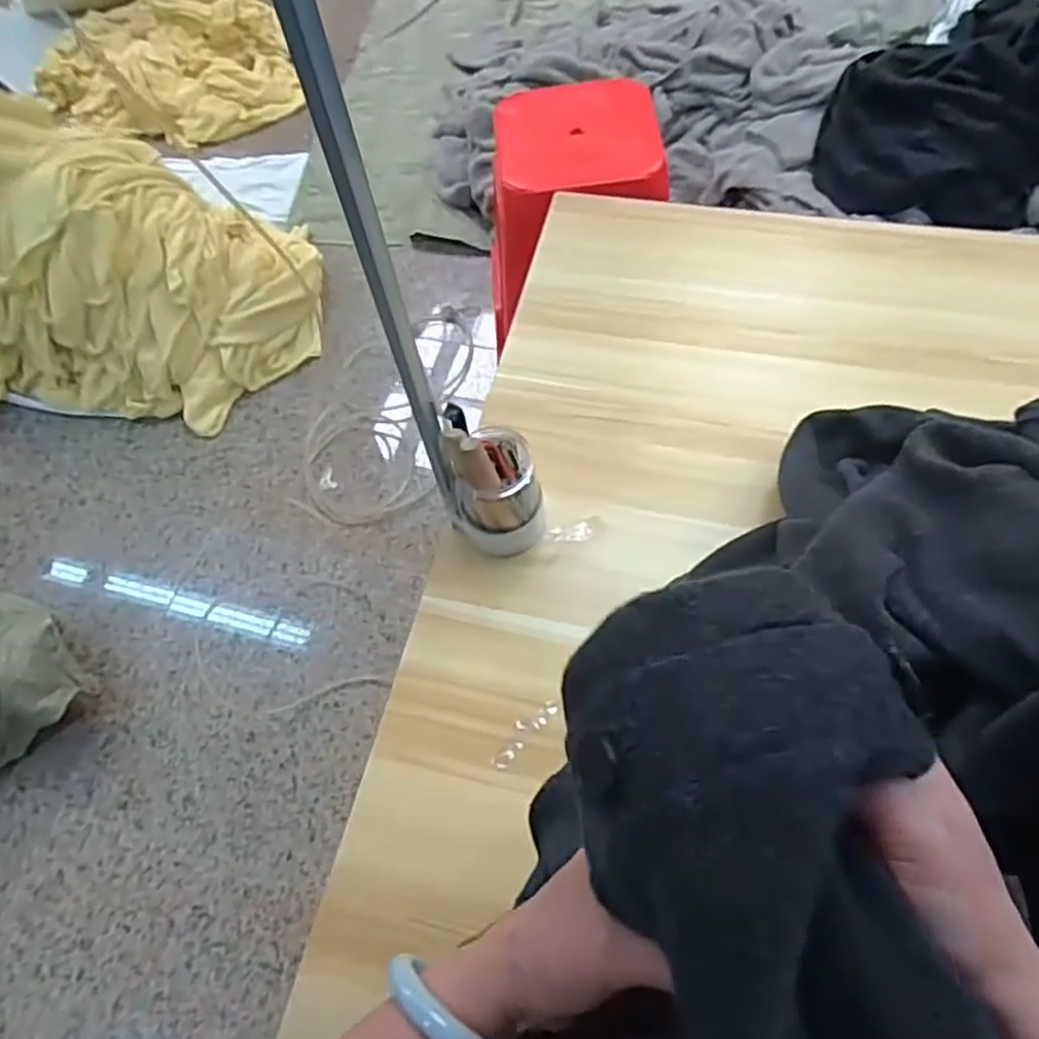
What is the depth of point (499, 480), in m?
0.63
